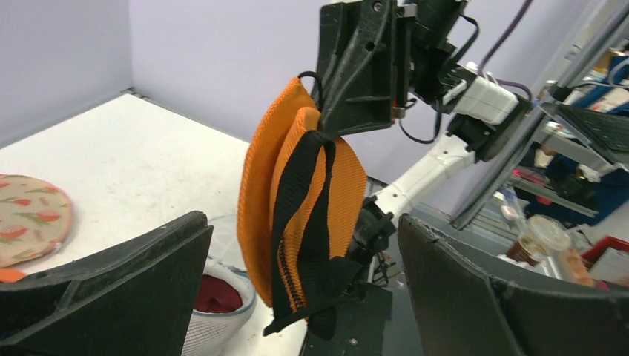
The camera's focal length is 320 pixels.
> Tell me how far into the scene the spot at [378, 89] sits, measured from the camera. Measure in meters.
0.250
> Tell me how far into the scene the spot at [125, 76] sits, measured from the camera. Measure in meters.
0.922
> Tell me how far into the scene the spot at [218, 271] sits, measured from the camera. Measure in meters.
0.486
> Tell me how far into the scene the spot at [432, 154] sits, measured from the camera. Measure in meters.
0.585
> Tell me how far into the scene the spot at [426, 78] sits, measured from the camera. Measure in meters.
0.355
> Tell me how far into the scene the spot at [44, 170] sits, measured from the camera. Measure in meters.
0.626
